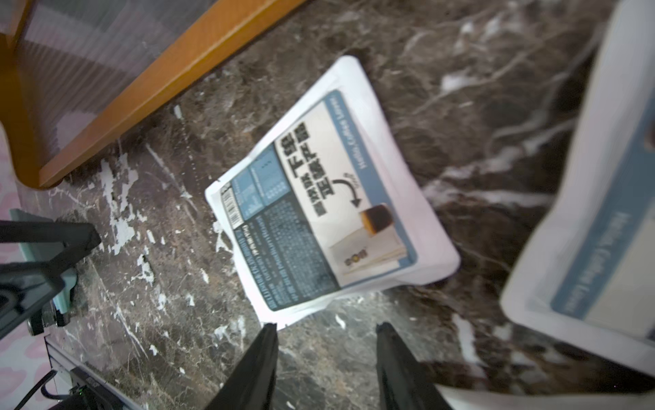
What's the distance from my viewpoint to the point at (427, 388), in inches? Answer in JSON.
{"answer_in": 2.5}
Which has more distance from the camera: the point at (565, 65) or the point at (289, 191)? Answer in JSON.
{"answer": "point at (289, 191)"}
What's nearer the camera in this picture, the point at (240, 176) or the point at (378, 96)? Answer in JSON.
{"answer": "point at (378, 96)"}
closer one? the point at (235, 255) / the point at (464, 17)
Answer in JSON.
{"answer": "point at (464, 17)"}
Distance, the point at (289, 191) to the point at (240, 176), in inches? Answer in JSON.
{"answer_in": 1.4}
